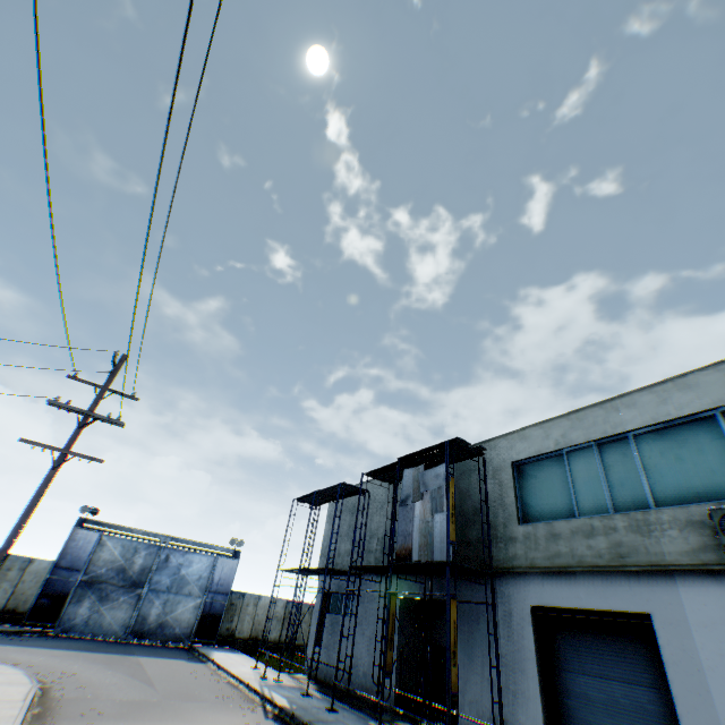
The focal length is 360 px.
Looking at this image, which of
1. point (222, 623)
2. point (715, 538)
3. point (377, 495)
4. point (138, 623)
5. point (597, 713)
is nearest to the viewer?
point (715, 538)

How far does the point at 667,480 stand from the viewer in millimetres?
10219

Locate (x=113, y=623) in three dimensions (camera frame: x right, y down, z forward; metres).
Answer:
(-16.19, 17.01, 23.61)

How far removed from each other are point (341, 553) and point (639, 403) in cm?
1793

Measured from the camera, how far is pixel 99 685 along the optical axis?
12.8m

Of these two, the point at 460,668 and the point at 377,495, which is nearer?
the point at 460,668

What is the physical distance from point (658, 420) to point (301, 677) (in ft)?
67.2

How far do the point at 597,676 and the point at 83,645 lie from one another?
81.1 feet

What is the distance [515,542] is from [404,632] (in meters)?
7.48

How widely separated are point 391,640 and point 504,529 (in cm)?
562

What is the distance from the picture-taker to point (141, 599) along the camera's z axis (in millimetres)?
24828

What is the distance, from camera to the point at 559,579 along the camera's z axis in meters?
11.5

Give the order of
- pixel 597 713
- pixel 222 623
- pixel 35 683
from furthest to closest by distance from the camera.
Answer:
pixel 222 623 > pixel 35 683 > pixel 597 713

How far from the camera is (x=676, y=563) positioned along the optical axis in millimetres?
9188

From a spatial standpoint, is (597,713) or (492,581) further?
(492,581)

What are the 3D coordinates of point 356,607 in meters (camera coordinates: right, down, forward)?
(-0.31, 12.11, 17.91)

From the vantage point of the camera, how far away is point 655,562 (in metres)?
9.55

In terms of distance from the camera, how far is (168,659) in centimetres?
1933

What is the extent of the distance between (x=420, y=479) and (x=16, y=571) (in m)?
26.2

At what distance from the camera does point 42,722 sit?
29.5ft

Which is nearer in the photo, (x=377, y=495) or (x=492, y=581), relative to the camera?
(x=492, y=581)

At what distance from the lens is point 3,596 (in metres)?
21.6

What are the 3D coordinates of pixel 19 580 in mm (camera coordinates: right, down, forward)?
(-20974, 13347, 22188)
